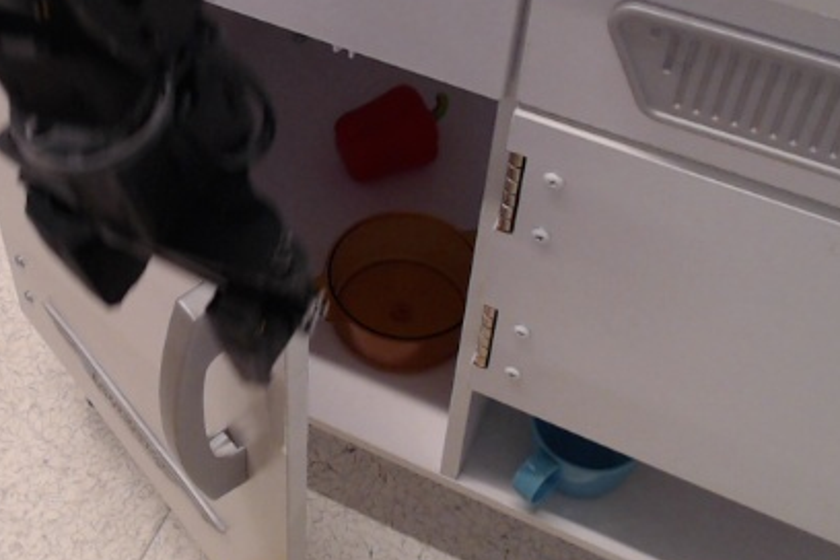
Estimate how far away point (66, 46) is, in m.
0.26
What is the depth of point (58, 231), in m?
0.35
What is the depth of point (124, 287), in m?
0.39
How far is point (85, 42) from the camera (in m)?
0.26
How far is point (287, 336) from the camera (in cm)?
36.6
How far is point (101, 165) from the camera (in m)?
0.28
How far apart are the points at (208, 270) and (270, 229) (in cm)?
1.9
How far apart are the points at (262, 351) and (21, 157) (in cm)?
8.5
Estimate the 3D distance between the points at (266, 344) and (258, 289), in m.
0.02
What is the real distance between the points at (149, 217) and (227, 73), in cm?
4.1
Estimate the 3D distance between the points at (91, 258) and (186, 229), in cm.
5.6
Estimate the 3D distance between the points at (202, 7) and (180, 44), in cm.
1.3
